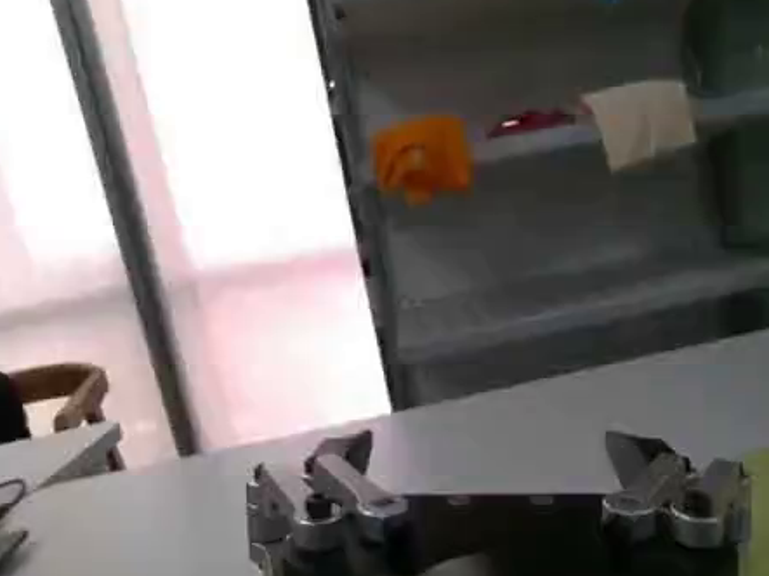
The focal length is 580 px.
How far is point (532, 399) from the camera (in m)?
0.58
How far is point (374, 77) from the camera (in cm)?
146.2
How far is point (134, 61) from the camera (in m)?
1.60
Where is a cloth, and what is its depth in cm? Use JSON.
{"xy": [639, 110], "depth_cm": 114.6}
